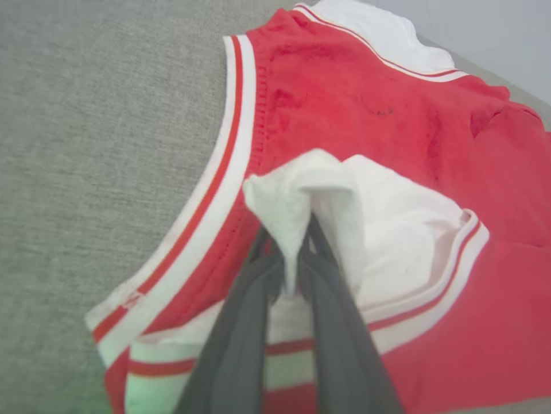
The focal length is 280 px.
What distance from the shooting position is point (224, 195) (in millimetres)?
124

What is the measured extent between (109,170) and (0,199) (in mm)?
35

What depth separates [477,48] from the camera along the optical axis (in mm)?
497

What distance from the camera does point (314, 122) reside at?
0.502ft

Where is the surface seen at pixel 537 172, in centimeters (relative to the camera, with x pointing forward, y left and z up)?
(21.0, -21.7, 2.8)

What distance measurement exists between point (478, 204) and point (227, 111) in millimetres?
167

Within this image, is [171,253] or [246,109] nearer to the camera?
[171,253]

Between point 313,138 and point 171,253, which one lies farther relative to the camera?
point 313,138

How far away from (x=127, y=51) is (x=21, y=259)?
111mm

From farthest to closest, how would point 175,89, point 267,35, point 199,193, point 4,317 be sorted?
1. point 267,35
2. point 175,89
3. point 199,193
4. point 4,317

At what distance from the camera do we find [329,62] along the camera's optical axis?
17.8 centimetres

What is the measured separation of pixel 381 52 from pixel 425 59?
0.060 metres

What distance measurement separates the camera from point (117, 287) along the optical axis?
0.101 m

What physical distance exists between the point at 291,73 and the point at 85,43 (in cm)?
10.7

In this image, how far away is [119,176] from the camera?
117 mm

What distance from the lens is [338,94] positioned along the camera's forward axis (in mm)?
166

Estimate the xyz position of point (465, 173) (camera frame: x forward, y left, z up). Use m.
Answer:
(0.185, -0.133, 0.024)

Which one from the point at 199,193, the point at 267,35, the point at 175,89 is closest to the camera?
the point at 199,193

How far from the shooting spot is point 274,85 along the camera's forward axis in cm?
15.9

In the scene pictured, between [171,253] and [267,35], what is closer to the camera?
[171,253]

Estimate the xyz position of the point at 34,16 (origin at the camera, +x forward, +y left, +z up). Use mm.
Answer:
(141, 121, 95)

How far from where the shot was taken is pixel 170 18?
6.77 inches

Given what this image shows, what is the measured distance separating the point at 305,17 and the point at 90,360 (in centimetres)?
22.6
